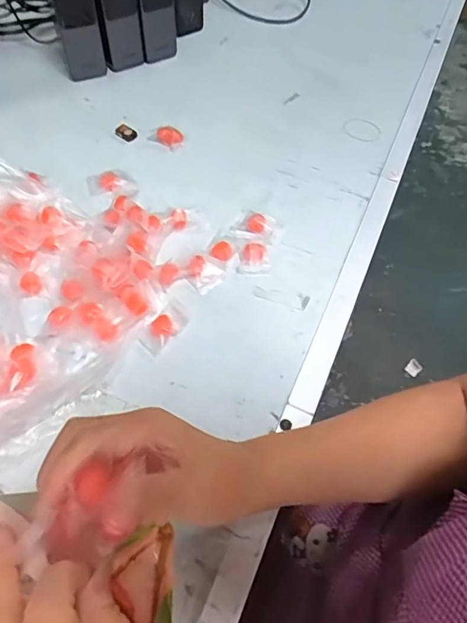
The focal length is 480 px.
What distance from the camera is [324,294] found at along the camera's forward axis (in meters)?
0.482

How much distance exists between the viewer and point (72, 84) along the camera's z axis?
682mm

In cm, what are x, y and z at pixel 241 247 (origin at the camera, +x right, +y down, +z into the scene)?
(0.9, -6.9, 50.3)

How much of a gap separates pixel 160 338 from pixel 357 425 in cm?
19.3

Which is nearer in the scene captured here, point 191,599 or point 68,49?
point 191,599

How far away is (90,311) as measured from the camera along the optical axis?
17.54 inches

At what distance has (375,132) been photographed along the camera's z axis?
2.134 ft

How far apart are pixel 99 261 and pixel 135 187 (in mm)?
145

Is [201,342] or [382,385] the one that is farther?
[382,385]

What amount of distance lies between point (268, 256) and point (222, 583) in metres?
0.295

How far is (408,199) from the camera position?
159.9cm

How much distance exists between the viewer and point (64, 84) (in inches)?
27.01

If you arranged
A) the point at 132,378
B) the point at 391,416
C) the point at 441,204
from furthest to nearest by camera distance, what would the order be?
1. the point at 441,204
2. the point at 132,378
3. the point at 391,416

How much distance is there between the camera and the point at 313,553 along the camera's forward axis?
415mm

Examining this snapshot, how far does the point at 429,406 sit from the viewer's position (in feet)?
1.161

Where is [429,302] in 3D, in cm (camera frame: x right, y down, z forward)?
(54.5, -2.6, 132.9)

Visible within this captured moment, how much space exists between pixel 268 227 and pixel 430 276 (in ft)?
3.424

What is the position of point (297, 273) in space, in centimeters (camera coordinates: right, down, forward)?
(6.7, -4.0, 49.5)

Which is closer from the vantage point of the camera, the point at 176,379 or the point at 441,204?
the point at 176,379

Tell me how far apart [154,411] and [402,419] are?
178 millimetres

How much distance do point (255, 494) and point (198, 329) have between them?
18.9 cm

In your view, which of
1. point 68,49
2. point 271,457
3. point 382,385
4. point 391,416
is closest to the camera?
point 271,457

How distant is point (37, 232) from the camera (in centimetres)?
48.6
